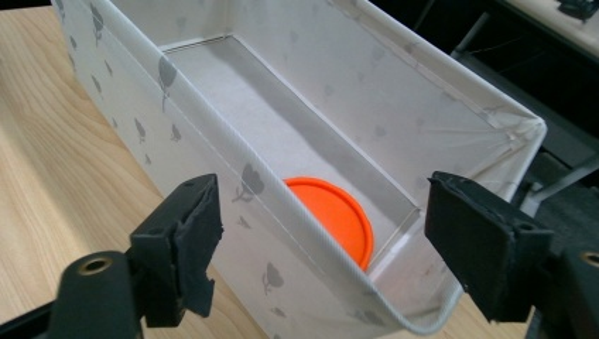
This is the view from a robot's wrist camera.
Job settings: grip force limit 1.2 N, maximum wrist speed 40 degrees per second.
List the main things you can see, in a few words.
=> Fabric bin, round flat object, wooden surface, gripper fingers.
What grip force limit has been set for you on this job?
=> My grip force limit is 1.2 N.
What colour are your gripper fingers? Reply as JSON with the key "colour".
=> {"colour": "black"}
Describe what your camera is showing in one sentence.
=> My two black gripper fingers are over a pale fabric bin with a grey leaf-like print, which stands on a light wood-grain surface and has a round orange object inside.
Looking at this photo, what's the depth of the orange disc near (332, 218)?
=> 39.1 cm
